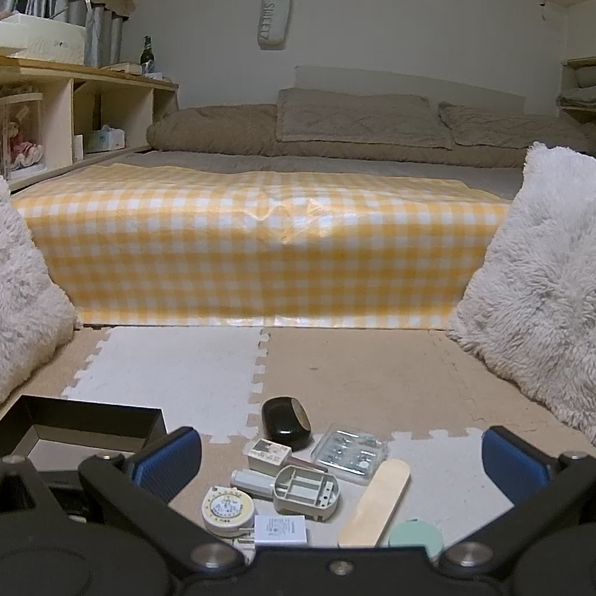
Prompt: Find the true width of the black oval case at pixel (285, 422). Answer in meters.
Response: 0.057

Prompt: Can you tell me which is farther away, the empty black box at pixel (61, 443) or the round white dial at pixel (228, 510)?
Response: empty black box

Prompt: How far is the small white card at pixel (281, 531) from me, looking through this camera in meters?
Response: 0.353

Prompt: Which is at less depth: the black oval case at pixel (285, 422) or the wooden stick at pixel (375, 503)?
Response: wooden stick

Prompt: Which is closer to where the photo was taken from, the yellow checked cover at pixel (266, 255) or the grey battery holder at pixel (307, 493)?
Response: grey battery holder

